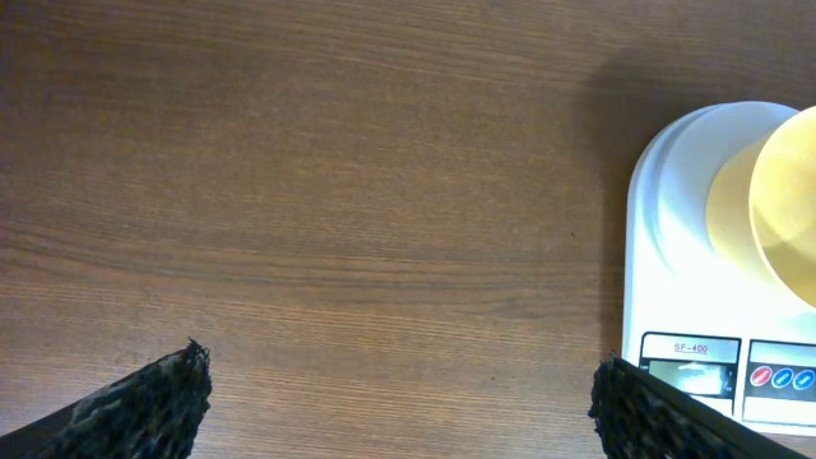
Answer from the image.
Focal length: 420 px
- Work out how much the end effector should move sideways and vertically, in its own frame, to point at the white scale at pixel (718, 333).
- right: 20.6 cm and down: 10.9 cm
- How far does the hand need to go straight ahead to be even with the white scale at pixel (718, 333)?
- 14.3 cm
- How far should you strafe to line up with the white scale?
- right: 20.6 cm
